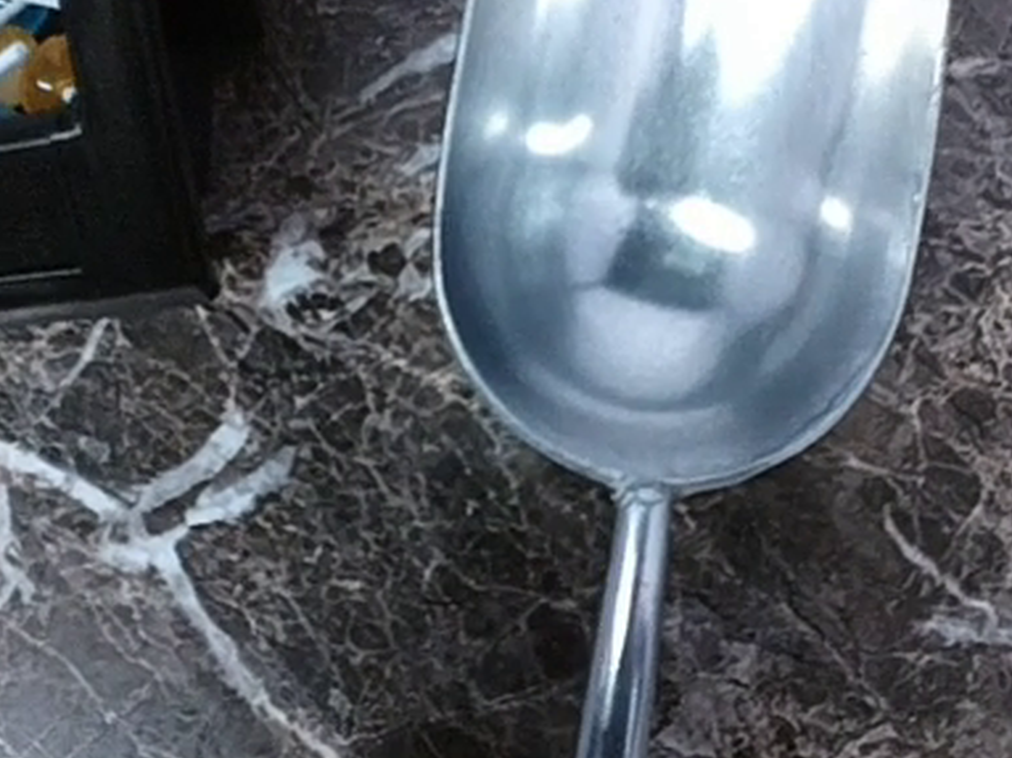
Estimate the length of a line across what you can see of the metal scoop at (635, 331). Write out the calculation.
Physical size ≈ 5.3 cm
Opposite edges: (446, 308), (878, 362)
Size in pixels = sqrt((878 - 446)^2 + (362 - 308)^2) = 435 px
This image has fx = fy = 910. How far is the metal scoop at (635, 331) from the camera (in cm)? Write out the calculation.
Depth = focal length * physical size / size in pixels = 910 * 5.3 / 435 = 11.1 cm
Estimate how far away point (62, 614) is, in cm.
11.8
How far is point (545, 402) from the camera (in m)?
0.105
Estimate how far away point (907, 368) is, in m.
0.141
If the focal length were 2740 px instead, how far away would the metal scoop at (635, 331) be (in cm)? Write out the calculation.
Depth = focal length * physical size / size in pixels = 2740 * 5.3 / 435 = 33.4 cm
